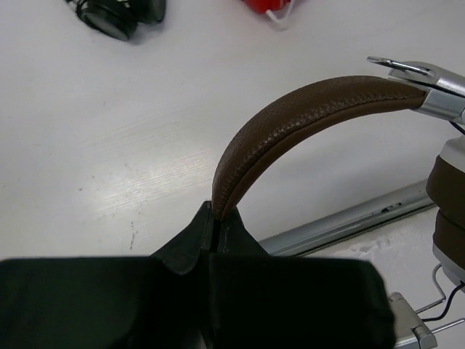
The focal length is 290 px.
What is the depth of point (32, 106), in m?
0.418
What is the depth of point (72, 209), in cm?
41.7
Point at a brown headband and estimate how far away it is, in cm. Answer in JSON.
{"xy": [322, 105], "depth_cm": 10.2}
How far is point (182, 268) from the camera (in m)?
0.066
